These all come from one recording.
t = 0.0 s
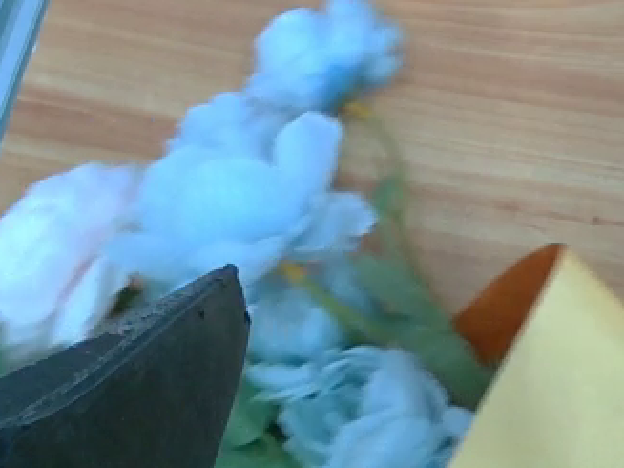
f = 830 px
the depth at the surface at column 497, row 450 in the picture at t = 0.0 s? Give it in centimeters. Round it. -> 21 centimetres
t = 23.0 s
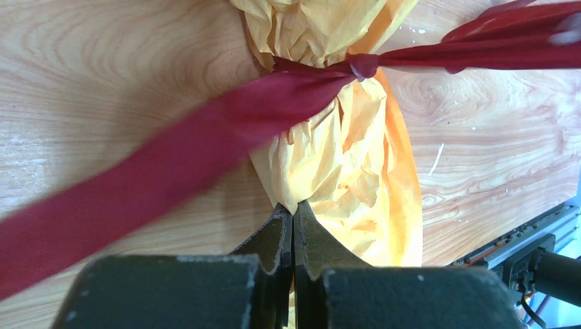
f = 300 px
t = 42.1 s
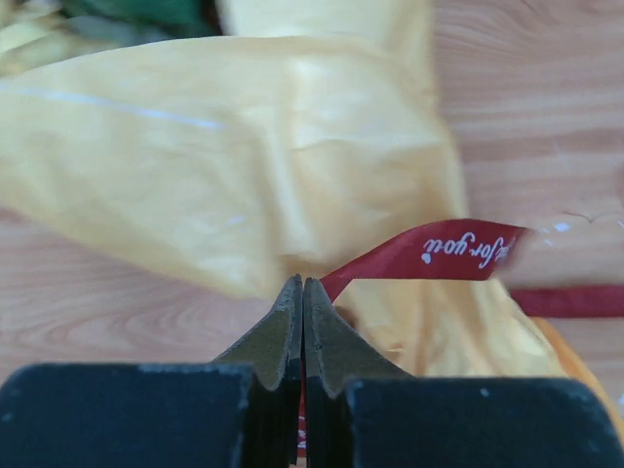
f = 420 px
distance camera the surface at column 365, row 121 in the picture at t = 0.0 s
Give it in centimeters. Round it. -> 37 centimetres
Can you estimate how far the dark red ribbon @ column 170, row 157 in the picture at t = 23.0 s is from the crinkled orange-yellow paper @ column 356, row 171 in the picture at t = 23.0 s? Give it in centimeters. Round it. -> 9 centimetres
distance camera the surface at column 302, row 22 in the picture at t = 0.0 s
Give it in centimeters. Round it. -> 34 centimetres
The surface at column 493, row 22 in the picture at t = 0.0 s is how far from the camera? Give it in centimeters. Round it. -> 37 centimetres
